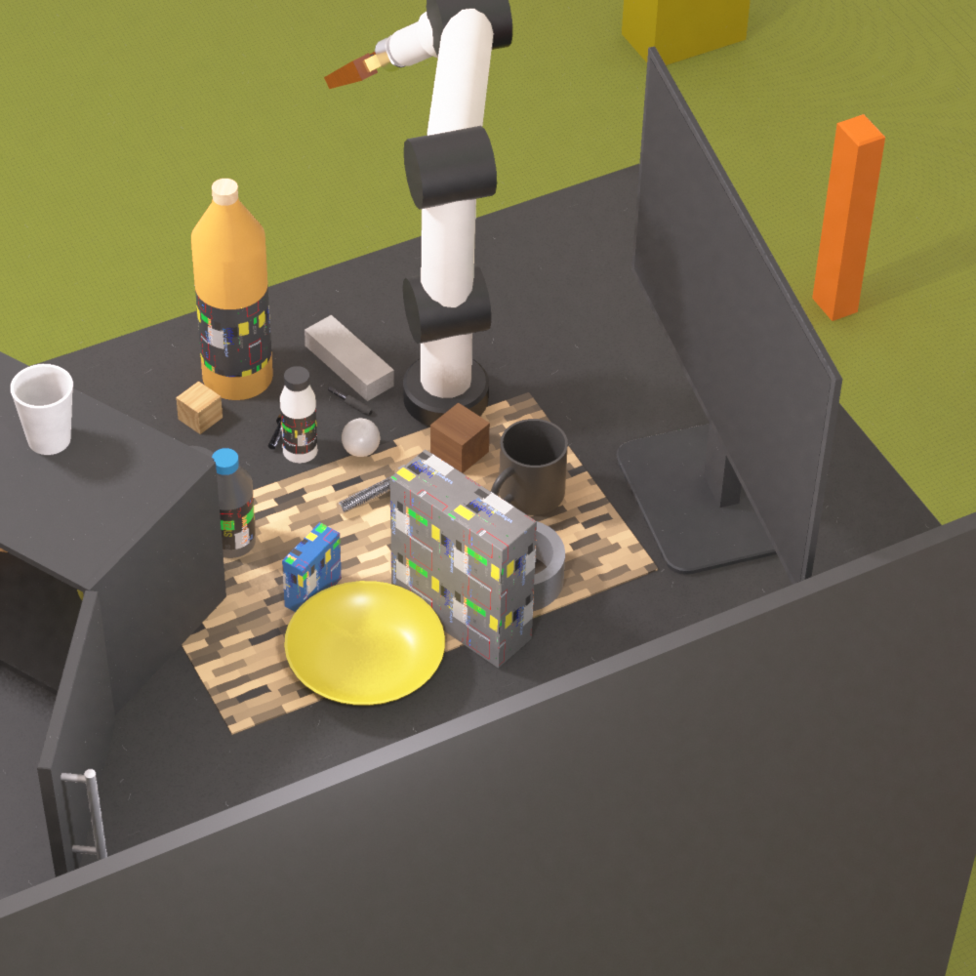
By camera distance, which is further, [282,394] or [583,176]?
[583,176]

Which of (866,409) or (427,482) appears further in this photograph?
(866,409)

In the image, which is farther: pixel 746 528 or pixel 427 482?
pixel 746 528

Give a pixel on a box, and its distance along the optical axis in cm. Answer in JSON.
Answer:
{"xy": [311, 566], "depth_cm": 316.2}

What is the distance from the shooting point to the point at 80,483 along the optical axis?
3033mm

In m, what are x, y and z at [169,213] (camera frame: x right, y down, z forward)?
(-0.573, -0.494, 4.992)

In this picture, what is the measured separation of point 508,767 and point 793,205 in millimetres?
2342

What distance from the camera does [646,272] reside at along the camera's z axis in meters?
3.375

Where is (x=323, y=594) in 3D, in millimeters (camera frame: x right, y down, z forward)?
(-189, 123, 3186)

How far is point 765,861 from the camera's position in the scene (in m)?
3.309

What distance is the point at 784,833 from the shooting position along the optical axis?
3283 millimetres

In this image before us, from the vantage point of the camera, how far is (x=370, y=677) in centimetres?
314.3

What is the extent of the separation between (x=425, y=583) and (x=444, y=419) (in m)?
0.273

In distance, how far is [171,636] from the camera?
314.4 centimetres

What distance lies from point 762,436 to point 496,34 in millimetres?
658

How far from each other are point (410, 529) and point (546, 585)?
0.185 meters

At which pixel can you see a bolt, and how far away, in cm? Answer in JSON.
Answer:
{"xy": [365, 495], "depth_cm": 331.5}

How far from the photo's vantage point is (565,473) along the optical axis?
3.312m

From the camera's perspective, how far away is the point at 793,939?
3484mm
